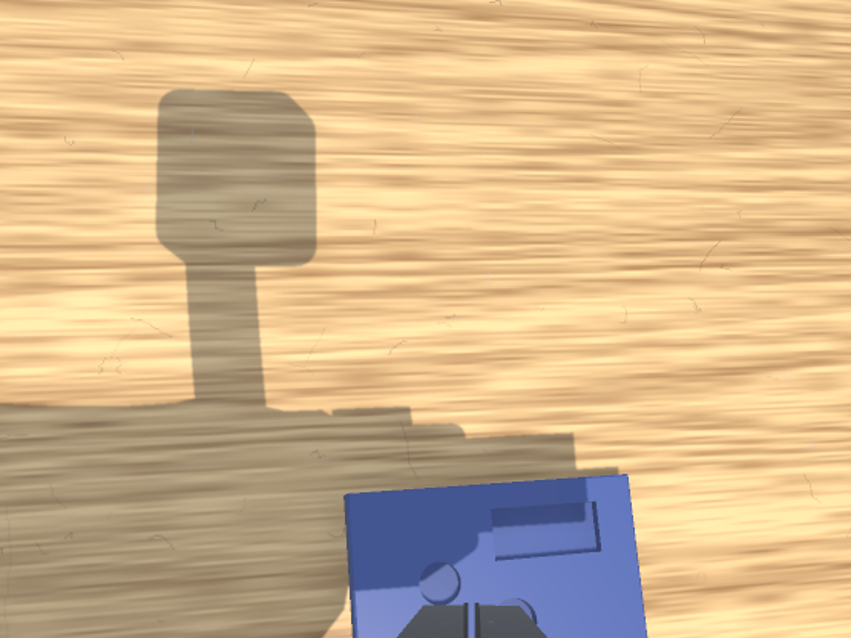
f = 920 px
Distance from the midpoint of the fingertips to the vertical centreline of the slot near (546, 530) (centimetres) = 4.5
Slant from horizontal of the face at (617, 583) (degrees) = 0
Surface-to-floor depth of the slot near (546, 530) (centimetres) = 0.3
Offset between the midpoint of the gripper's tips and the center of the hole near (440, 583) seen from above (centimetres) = 1.5
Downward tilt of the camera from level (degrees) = 72
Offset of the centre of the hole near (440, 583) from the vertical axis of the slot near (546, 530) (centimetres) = 3.1
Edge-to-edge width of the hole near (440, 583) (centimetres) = 1.1
